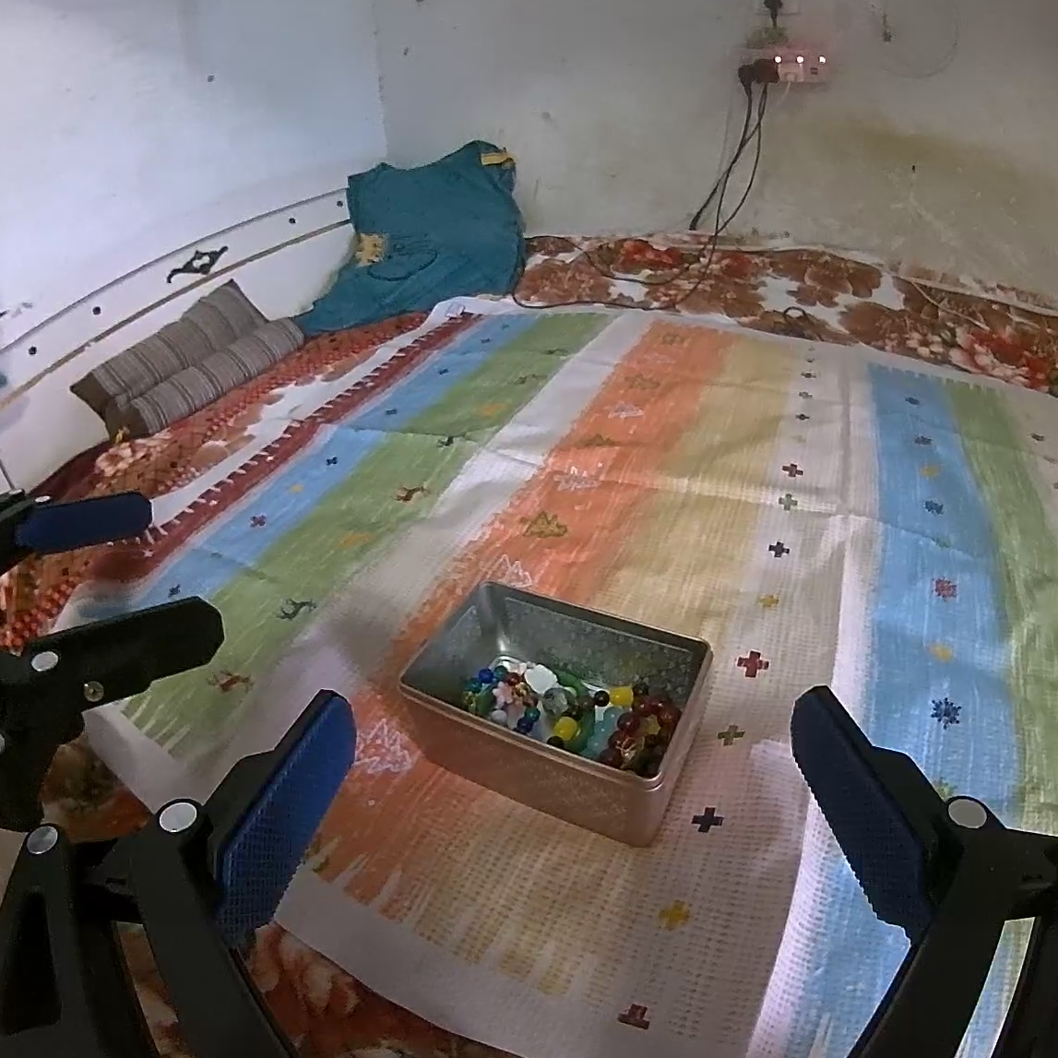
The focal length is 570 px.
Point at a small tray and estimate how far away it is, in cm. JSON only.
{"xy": [499, 619], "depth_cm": 34.5}
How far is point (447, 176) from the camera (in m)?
1.08
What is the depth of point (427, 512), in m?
0.49
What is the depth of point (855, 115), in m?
0.72
